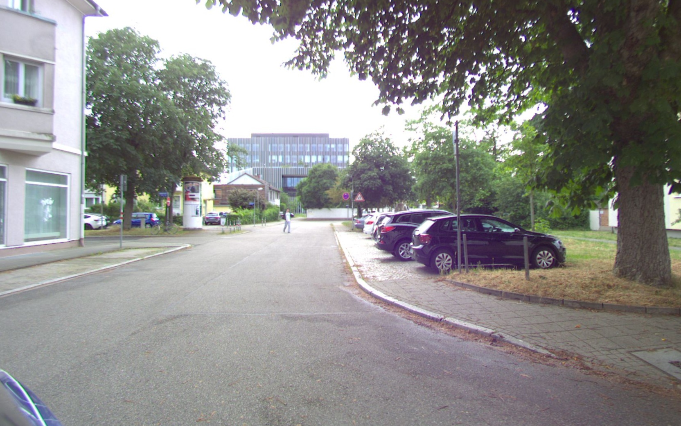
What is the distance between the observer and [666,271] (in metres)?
6.39

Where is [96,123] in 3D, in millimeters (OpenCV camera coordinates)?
(-15125, -5439, 25767)

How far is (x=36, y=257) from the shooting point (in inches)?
546

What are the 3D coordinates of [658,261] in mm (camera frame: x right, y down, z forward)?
(5090, 749, 6383)

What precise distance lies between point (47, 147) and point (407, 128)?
36.0 m

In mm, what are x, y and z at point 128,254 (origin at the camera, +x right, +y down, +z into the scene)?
(-7745, 1485, 15313)

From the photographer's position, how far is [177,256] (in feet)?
50.1

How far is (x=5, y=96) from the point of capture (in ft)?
44.4

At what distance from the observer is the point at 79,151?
1765 cm

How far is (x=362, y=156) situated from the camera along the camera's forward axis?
114 ft

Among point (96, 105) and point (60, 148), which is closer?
point (60, 148)

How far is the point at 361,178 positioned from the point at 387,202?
1231cm

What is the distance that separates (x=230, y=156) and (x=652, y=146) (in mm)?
34152

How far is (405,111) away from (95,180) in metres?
26.5

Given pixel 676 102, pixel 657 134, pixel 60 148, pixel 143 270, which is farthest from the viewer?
pixel 60 148

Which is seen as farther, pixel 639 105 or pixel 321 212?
pixel 321 212

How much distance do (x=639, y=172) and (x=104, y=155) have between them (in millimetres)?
27018

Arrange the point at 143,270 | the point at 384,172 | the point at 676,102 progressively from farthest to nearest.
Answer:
the point at 384,172
the point at 143,270
the point at 676,102

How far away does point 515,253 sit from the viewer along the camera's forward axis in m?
10.2

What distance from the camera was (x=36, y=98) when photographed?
14.0 m

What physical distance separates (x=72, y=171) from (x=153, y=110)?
9.19 metres

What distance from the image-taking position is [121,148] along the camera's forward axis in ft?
83.6

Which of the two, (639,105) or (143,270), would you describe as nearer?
(639,105)
